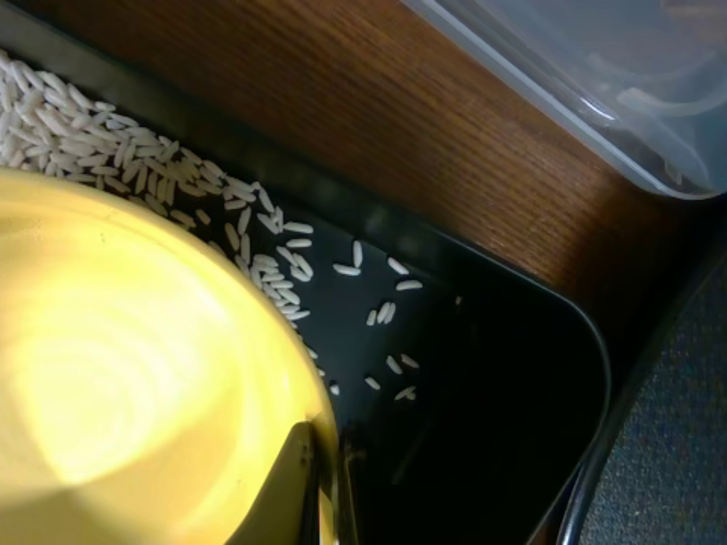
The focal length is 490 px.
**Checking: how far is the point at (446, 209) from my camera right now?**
13.3 cm.

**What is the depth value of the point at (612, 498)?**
16.4 cm.

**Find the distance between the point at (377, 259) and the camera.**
12.9 cm.

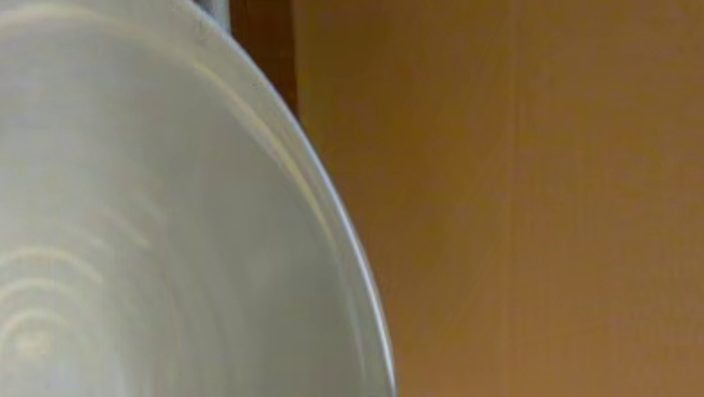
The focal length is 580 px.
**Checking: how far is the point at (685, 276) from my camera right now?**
32.6 cm.

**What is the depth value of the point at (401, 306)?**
45.7 cm.

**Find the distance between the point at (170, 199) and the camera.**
15.0 cm.

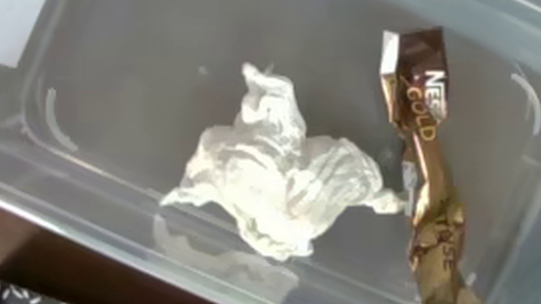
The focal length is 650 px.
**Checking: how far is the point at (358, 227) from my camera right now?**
38.2 cm.

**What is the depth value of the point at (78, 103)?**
40.9 cm.

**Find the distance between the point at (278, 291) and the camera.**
34.3 cm.

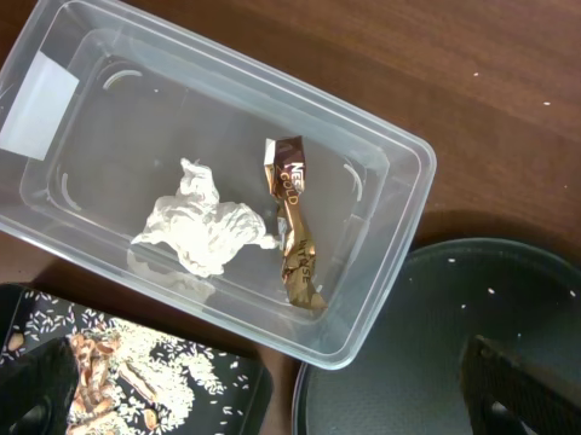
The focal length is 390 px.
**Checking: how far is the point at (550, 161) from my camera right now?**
41.5 cm.

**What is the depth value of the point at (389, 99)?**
40.1 cm.

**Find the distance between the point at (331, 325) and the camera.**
33.9 cm.

